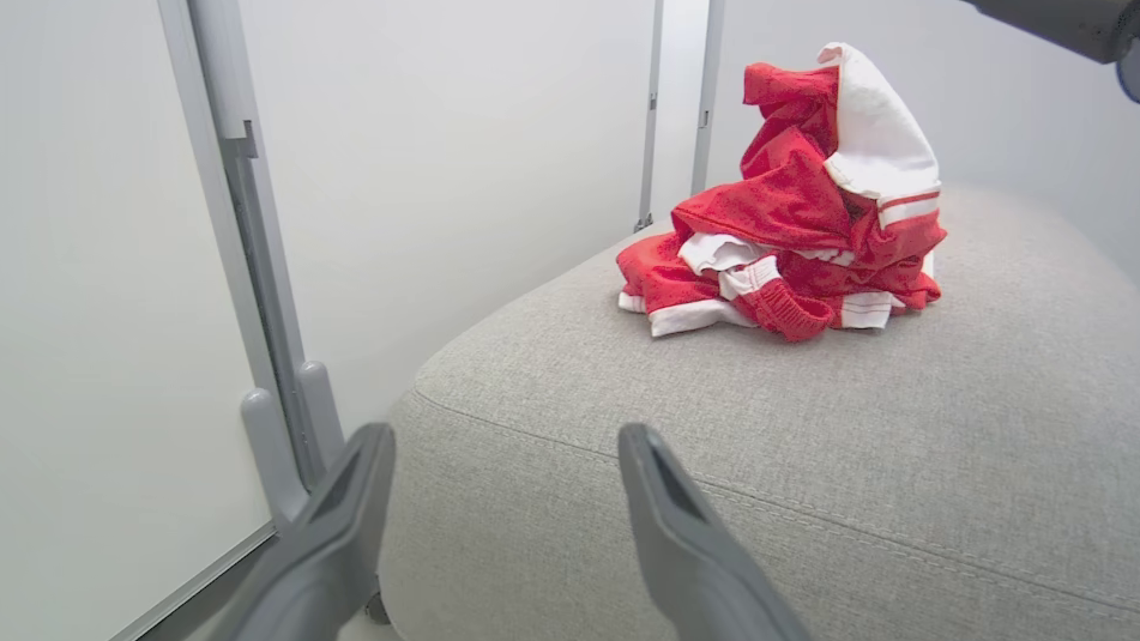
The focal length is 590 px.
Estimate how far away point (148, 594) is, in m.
0.56
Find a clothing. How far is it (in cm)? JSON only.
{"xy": [786, 245], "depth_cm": 37.2}
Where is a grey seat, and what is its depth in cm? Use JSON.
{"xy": [955, 489], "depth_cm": 26.7}
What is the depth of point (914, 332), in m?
0.38
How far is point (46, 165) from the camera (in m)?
0.42
